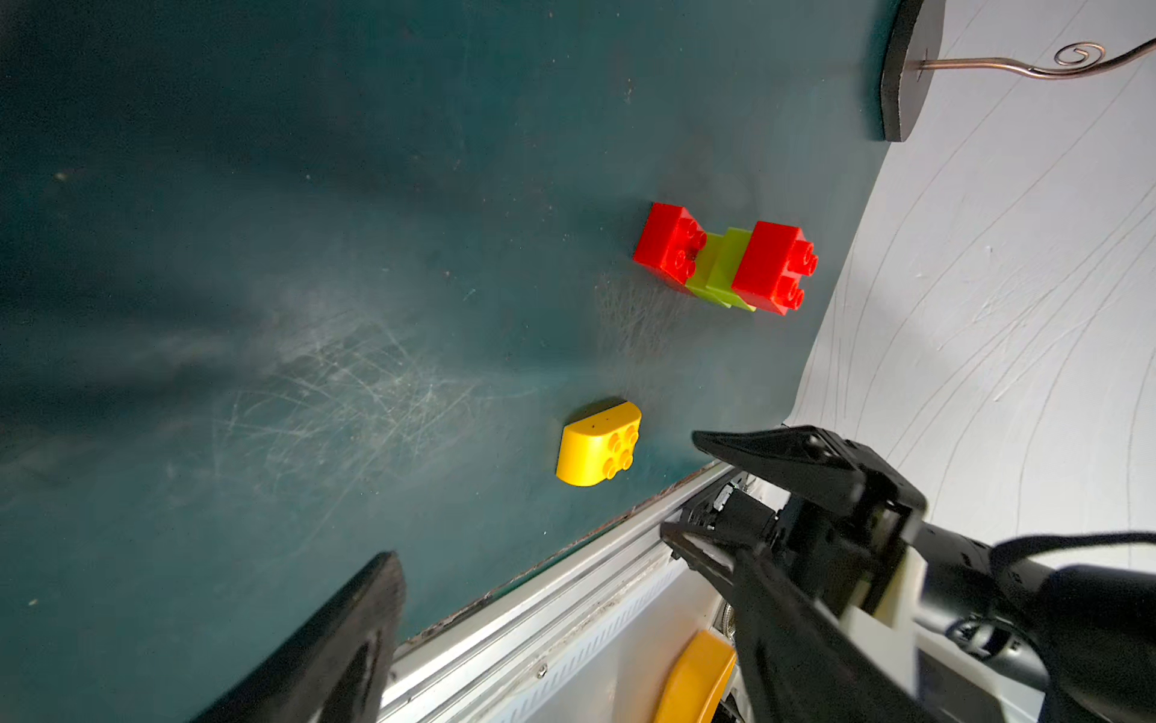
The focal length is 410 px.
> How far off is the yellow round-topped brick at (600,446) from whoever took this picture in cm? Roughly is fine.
The depth of the yellow round-topped brick at (600,446) is 23 cm.
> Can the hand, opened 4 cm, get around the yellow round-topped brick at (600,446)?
no
